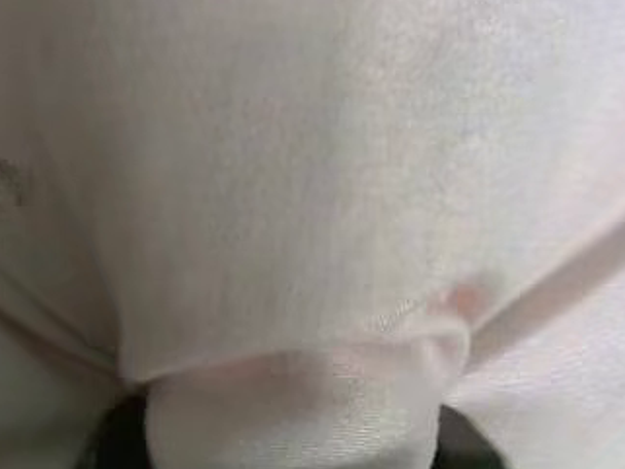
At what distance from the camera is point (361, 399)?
0.068m

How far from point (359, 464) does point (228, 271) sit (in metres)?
0.020

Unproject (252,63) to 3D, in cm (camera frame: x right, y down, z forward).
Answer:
(-0.5, -1.4, 6.6)

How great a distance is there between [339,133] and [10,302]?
53mm

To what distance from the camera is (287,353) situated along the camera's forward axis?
2.73 inches

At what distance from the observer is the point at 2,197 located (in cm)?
9.2

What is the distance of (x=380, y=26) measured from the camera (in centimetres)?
6.7

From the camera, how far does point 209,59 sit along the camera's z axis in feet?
0.216

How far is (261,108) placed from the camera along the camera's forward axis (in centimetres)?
6.6

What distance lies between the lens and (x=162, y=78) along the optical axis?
0.218 ft

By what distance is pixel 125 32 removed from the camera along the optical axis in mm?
65

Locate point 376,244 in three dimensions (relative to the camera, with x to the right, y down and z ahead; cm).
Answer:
(0.5, 0.1, 6.8)

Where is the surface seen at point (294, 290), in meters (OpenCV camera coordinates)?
(-0.002, 0.005, 0.067)

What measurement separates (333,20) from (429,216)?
18mm

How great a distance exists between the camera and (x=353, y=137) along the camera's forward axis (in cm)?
6.7

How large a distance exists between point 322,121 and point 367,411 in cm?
2.5

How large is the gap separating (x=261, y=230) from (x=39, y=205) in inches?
1.33
